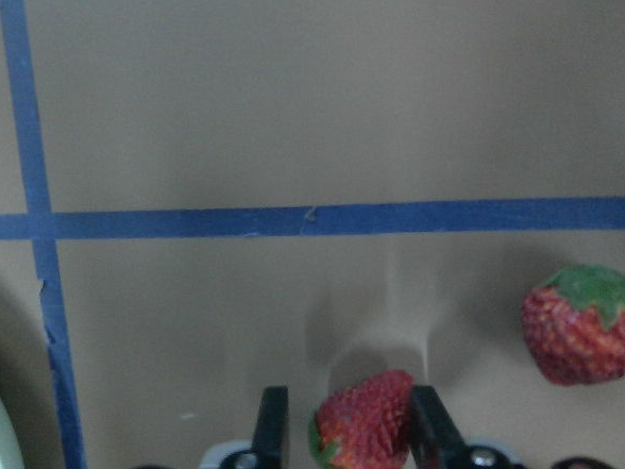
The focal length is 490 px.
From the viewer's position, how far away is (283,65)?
15.2cm

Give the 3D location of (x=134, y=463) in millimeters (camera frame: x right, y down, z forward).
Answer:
(-69, 89, 191)

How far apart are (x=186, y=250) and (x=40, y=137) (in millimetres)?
64

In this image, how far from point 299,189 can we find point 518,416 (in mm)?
104

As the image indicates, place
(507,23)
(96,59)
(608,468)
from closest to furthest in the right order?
1. (608,468)
2. (507,23)
3. (96,59)

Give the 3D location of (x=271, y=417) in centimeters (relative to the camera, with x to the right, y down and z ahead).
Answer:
(-1.1, 5.0, 13.6)

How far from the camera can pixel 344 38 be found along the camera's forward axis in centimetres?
14.8

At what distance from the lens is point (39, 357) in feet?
0.62

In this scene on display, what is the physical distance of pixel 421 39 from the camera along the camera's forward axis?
5.70 inches

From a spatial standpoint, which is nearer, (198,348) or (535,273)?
(535,273)

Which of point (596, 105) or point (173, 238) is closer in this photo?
point (596, 105)

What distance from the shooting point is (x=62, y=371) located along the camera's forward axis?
18.7 cm

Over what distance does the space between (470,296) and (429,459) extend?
0.05 meters

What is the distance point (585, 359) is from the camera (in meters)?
0.13

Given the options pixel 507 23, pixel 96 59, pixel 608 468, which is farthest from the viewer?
pixel 96 59

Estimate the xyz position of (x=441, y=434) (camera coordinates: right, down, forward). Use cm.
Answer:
(3.3, 5.1, 12.6)

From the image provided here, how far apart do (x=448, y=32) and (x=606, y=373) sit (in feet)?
0.34

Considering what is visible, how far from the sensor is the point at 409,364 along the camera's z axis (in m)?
0.17

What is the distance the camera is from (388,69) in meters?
0.15

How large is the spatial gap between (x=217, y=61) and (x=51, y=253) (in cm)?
9.2

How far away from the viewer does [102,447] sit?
19.2 centimetres

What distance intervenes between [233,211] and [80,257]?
6.1cm
